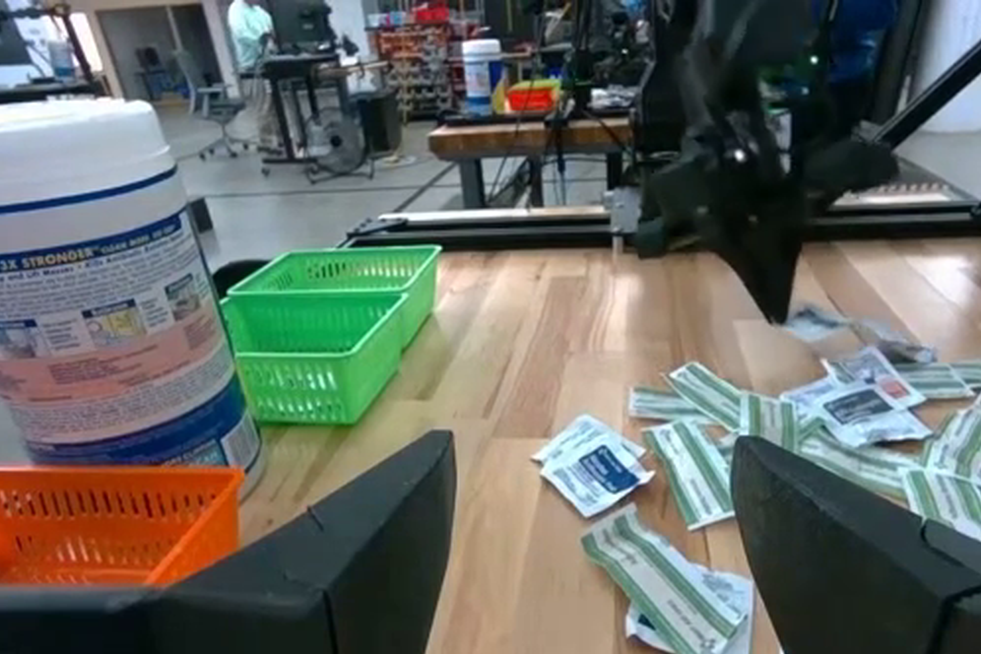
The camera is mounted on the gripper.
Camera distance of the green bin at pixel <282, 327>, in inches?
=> 20.7
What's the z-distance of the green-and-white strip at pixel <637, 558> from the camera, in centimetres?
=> 30.6
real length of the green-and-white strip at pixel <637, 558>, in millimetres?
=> 86
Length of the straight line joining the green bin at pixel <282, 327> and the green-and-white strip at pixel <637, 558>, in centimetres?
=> 36.2
